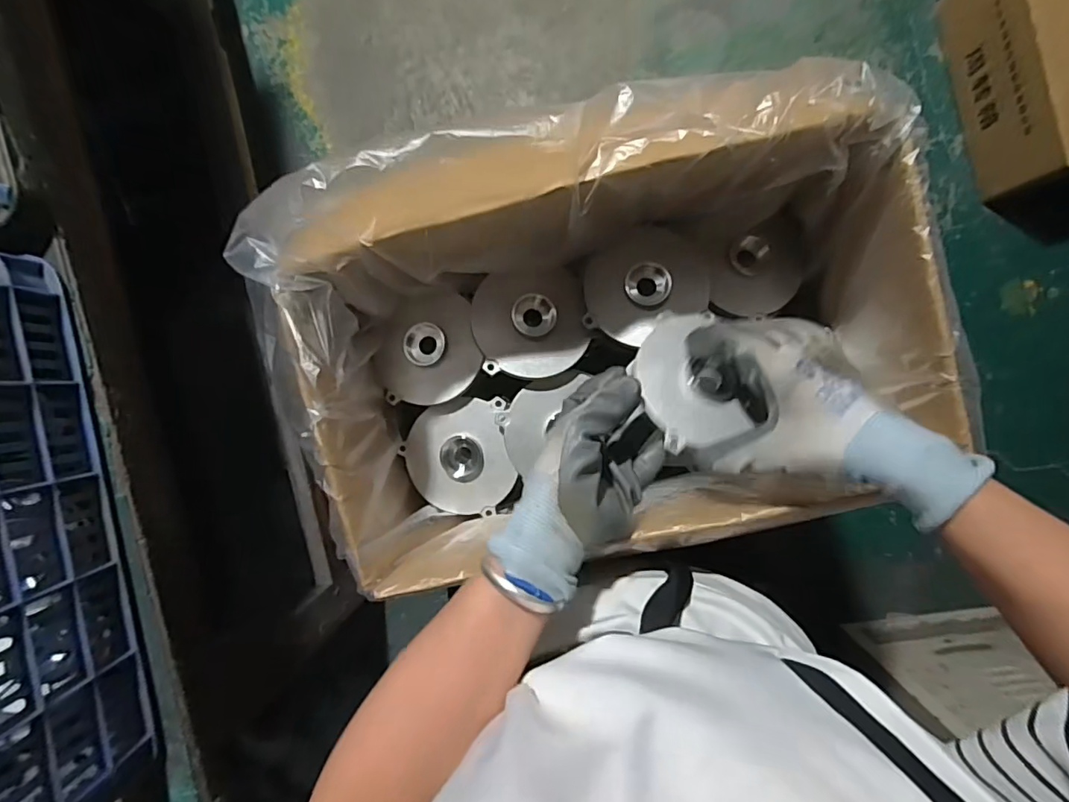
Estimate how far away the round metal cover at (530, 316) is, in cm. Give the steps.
Opposite edges: (472, 333), (591, 333)
Physical size ≈ 10.8 cm
Size in pixels = 591 - 472 = 119 px
Focal length ≈ 540 px
Distance from the camera = focal length × physical size / size in pixels = 540 × 10.8 / 119 = 49.0 cm
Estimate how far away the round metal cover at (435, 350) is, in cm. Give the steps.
Opposite edges: (428, 296), (428, 406)
Physical size ≈ 10.3 cm
Size in pixels = 406 - 296 = 110 px
Distance from the camera = focal length × physical size / size in pixels = 540 × 10.3 / 110 = 50.6 cm
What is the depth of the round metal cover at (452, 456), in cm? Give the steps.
Opposite edges: (461, 397), (461, 515)
Physical size ≈ 11.5 cm
Size in pixels = 515 - 397 = 118 px
Distance from the camera = focal length × physical size / size in pixels = 540 × 11.5 / 118 = 52.6 cm
